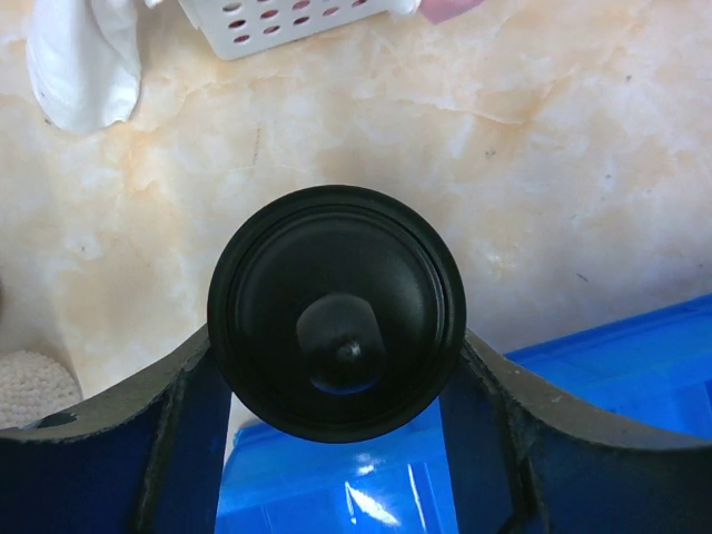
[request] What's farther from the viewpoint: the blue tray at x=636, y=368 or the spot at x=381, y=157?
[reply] The spot at x=381, y=157.
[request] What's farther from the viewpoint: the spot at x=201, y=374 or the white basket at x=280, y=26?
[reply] The white basket at x=280, y=26.
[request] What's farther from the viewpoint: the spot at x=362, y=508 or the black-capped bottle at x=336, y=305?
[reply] The spot at x=362, y=508.
